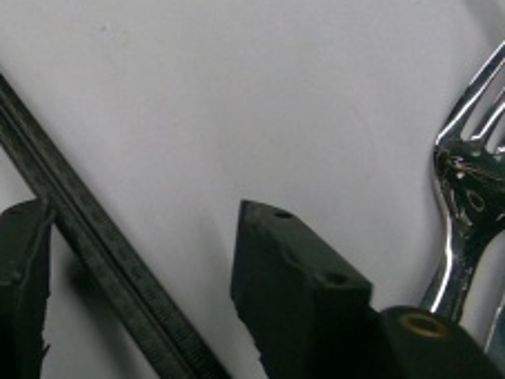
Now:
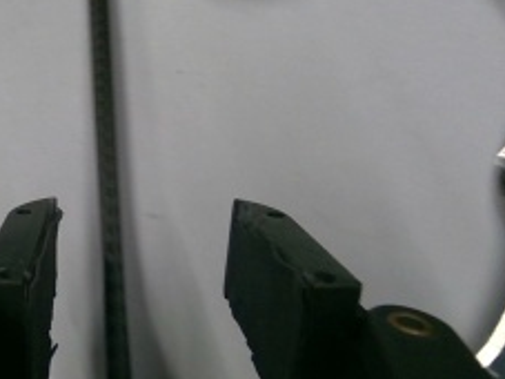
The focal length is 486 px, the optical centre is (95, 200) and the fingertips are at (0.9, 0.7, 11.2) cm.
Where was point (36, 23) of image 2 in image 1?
out of view
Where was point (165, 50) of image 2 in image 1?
[91, 2]
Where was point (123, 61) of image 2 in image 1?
[43, 13]
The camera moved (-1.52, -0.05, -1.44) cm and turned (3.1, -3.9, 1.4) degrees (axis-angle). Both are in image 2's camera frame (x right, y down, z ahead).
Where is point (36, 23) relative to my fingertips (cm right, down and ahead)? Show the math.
Same point in image 1: out of view, so can't triangulate
Estimated depth ≈ 15.8 cm
Right of the camera = (x - centre x) × depth / focal length = (36 - 95) × 15.8 / 486 = -1.9 cm
Down from the camera = (y - centre y) × depth / focal length = (23 - 200) × 15.8 / 486 = -5.8 cm
From the fingertips = (right, down, depth) - fingertips = (-1.9, -5.8, 15.8) - (0.9, 0.7, 11.2) = (-2.8, -6.5, 4.6) cm
Between the fingers? no
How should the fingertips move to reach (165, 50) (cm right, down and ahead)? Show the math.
Same point in image 1: (91, 2)
Lens distortion: small
Corrected for the turn = (91, 2) rotated by (-3.1, 3.9, -1.4) degrees = (119, 32)
Disparity in x = 119 - 165 = -46 px
Pixels from centre = 119 - 95 = 24 px
Depth = (focal length × move right - pixels from centre × move ahead) / disparity = (486 × (-1.52) - 24 × (-1.44)) / (-46) = (-738.72 - (-34.56)) / (-46) = -704.16 / (-46) = 15.3 cm
Right of the camera = (x - centre x) × depth / focal length = (165 - 95) × 15.3 / 486 = 2.2 cm
Down from the camera = (y - centre y) × depth / focal length = (50 - 200) × 15.3 / 486 = -4.7 cm
From the fingertips = (right, down, depth) - fingertips = (2.2, -4.7, 15.3) - (0.9, 0.7, 11.2) = (1.3, -5.4, 4.1) cm
Between the fingers? no
